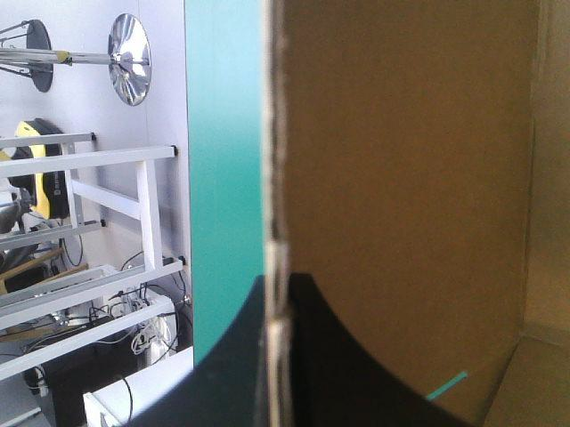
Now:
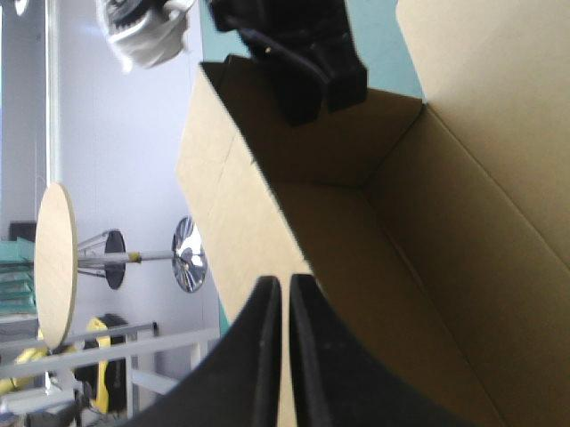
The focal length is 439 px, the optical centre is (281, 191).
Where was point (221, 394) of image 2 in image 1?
on the gripper
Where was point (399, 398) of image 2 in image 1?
on the gripper
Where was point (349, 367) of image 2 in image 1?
on the gripper
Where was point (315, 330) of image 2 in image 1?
on the gripper
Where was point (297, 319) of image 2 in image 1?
on the gripper
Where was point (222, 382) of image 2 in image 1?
on the gripper
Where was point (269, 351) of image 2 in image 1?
on the gripper
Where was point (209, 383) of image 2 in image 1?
on the gripper
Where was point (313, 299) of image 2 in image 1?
on the gripper
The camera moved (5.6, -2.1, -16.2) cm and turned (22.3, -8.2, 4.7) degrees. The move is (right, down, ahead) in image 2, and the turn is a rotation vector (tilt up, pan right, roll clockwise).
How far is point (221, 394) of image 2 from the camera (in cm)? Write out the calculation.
Match in image 1: it moves with the camera, so can't triangulate
Depth ≈ 6.6 cm
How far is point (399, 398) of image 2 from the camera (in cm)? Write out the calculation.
Match in image 1: it moves with the camera, so can't triangulate
Depth ≈ 6.5 cm
